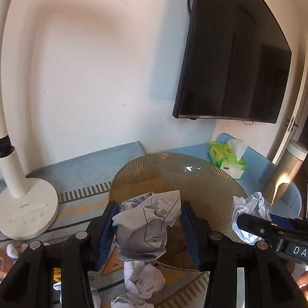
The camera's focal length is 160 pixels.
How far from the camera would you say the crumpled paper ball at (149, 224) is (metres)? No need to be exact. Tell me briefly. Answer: It's roughly 0.09 m from the lens.
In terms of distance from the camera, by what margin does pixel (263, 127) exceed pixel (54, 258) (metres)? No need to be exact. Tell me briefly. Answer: By about 0.97 m.
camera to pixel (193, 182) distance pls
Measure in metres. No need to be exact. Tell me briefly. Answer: I'd estimate 0.36 m.
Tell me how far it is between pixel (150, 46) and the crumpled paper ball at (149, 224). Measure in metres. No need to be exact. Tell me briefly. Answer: 0.38 m
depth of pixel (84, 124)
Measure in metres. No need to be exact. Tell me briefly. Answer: 0.34 m, roughly.
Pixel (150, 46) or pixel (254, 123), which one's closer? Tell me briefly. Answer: Pixel (150, 46), by the look of it.
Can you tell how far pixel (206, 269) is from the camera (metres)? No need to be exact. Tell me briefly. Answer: 0.06 m from the camera.
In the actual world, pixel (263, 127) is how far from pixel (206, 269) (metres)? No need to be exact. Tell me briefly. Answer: Roughly 1.29 m.
